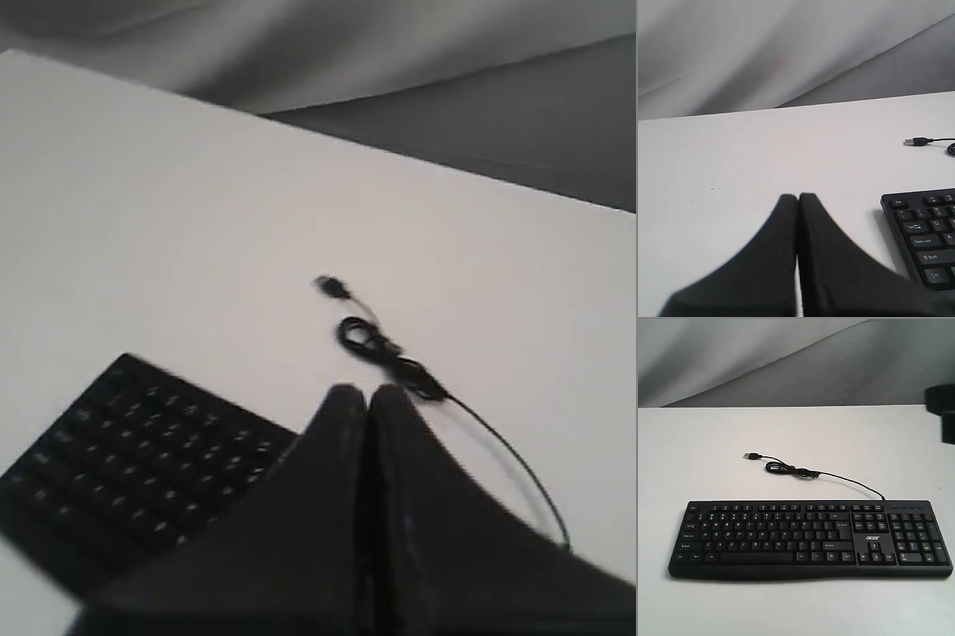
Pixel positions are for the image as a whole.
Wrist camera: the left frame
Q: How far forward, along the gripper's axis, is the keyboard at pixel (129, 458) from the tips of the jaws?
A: 0.300 meters in the pointing direction.
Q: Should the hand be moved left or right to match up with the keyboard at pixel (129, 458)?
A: From what I can see, left.
